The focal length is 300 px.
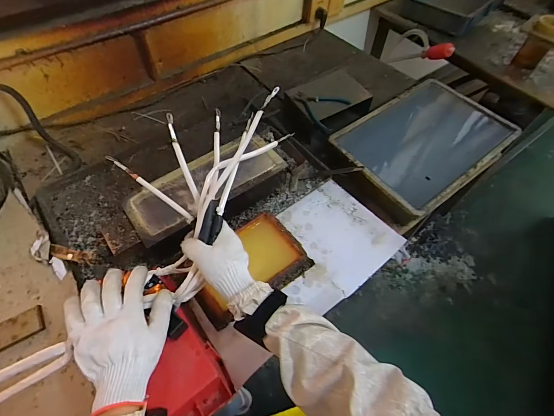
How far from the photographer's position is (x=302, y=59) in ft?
3.70

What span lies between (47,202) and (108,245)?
272mm

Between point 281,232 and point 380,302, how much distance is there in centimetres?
119.5

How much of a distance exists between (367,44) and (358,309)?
1318 millimetres

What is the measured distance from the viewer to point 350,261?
0.66m

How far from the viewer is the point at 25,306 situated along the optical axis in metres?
0.62

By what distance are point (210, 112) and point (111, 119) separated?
0.968 ft

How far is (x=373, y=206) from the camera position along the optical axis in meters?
0.78

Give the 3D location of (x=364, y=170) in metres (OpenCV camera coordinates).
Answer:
(0.208, -0.090, 0.729)

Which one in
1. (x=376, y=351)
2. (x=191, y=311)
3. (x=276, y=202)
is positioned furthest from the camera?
(x=376, y=351)

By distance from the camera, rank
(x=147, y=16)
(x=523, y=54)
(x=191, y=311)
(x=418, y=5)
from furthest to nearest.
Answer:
(x=418, y=5) → (x=523, y=54) → (x=147, y=16) → (x=191, y=311)

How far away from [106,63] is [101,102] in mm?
117

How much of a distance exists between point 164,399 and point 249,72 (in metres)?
0.98

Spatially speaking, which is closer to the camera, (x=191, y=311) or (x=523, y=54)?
(x=191, y=311)

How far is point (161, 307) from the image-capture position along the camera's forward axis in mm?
417

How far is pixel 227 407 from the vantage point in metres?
0.93

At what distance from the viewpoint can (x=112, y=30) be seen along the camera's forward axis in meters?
0.81

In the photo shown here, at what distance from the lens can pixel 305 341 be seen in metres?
0.37

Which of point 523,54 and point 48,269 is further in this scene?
point 523,54

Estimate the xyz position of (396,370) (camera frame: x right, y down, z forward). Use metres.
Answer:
(0.137, 0.185, 0.347)

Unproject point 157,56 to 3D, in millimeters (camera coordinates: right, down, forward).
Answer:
(-367, -465, 936)

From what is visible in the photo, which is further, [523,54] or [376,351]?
[376,351]

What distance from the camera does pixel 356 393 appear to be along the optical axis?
313 millimetres
